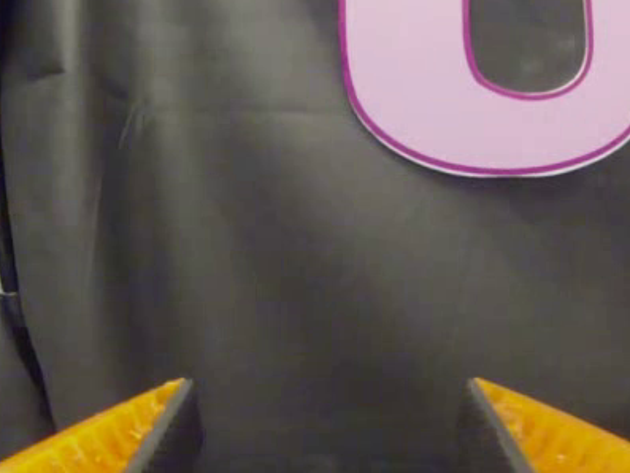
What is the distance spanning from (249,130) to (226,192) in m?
0.061

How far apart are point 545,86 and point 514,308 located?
21.4cm

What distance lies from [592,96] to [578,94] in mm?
13

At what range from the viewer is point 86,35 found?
33.2cm

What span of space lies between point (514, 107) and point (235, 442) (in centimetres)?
43.0

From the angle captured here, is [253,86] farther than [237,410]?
No

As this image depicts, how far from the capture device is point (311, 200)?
1.366 feet

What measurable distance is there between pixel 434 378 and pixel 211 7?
41.5 centimetres

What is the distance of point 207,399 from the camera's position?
45.5 centimetres

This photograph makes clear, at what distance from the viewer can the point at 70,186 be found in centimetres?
34.0

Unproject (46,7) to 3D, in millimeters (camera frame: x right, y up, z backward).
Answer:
(-206, 190, -317)

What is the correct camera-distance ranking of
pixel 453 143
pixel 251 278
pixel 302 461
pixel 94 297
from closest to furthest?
pixel 94 297, pixel 453 143, pixel 251 278, pixel 302 461

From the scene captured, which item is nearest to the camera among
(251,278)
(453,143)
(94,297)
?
(94,297)

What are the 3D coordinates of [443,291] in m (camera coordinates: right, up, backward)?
(0.106, -0.054, -0.421)

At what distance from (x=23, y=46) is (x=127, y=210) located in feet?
0.556

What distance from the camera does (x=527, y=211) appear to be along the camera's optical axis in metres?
0.398

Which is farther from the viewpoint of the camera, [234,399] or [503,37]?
[234,399]

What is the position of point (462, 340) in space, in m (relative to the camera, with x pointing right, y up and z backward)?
(0.125, -0.105, -0.428)

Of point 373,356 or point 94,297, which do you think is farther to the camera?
point 373,356

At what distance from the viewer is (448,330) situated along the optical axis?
0.427 metres

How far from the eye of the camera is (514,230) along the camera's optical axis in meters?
0.403

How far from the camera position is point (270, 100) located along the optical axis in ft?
1.323

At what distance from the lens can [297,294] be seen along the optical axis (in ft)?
1.420
